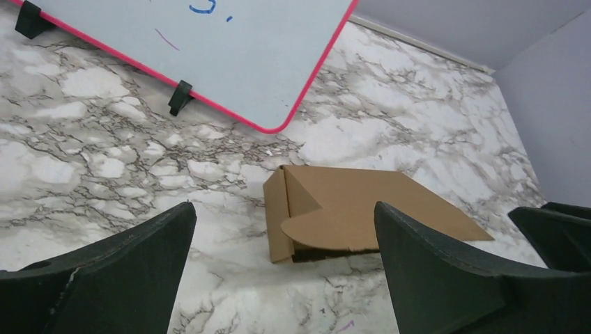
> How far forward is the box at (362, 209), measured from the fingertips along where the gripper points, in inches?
Around 2.6 inches forward.
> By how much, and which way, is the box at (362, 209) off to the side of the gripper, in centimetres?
Roughly 6.6 centimetres to the right.
